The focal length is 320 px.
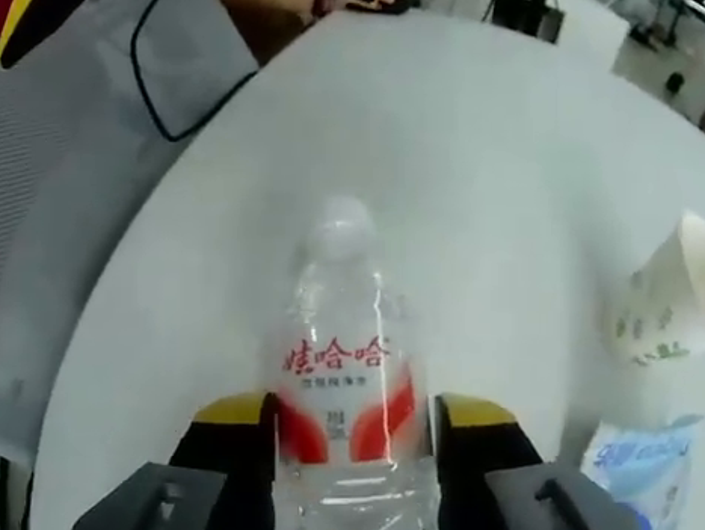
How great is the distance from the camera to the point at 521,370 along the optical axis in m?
0.143

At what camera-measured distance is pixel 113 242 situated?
0.203 metres

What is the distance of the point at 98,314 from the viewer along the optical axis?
0.158 metres

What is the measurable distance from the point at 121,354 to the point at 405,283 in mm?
170

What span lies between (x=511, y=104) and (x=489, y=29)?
0.830 ft

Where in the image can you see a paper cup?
[675,296]

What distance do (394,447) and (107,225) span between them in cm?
24.8

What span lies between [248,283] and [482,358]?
13.0 cm

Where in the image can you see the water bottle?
[346, 399]

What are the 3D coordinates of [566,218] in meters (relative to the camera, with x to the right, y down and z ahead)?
(0.151, -0.032, 0.189)

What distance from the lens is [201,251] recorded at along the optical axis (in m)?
0.180

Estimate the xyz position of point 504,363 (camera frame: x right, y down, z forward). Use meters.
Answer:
(0.078, 0.051, 0.145)

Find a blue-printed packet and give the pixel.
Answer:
(640, 473)

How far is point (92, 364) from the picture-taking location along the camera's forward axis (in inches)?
5.61

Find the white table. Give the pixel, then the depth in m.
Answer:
(511, 142), 0.225 m

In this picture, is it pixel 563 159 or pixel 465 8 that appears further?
pixel 465 8

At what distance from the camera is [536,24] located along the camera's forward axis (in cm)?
52.3

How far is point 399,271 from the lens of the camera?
6.76 inches

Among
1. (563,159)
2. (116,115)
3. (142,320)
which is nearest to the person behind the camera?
(142,320)

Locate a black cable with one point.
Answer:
(136, 64)

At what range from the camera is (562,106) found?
262 mm

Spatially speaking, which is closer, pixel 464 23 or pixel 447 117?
pixel 447 117
